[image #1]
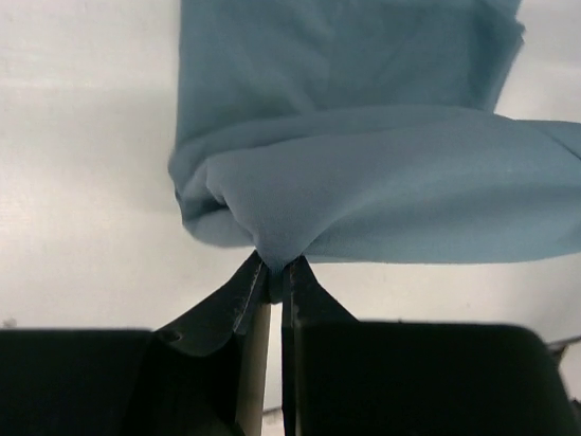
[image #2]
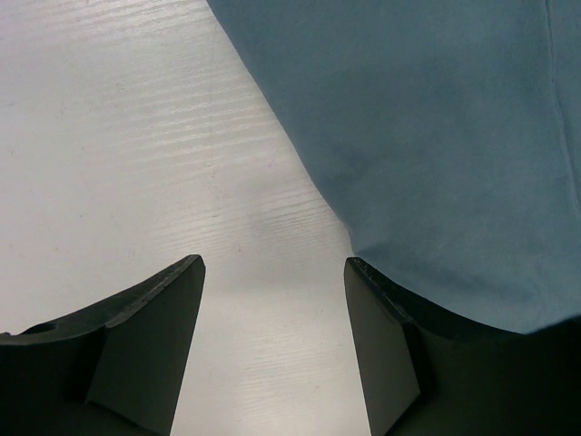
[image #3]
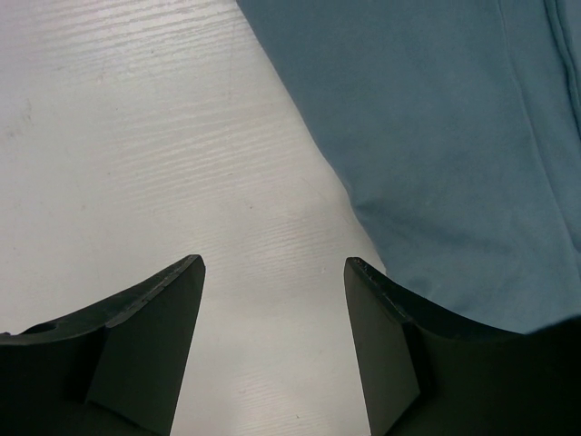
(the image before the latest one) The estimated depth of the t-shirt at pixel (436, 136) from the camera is 7.3 inches.
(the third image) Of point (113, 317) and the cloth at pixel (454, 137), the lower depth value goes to point (113, 317).
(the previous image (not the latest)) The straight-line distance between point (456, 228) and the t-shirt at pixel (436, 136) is 2.3 inches.
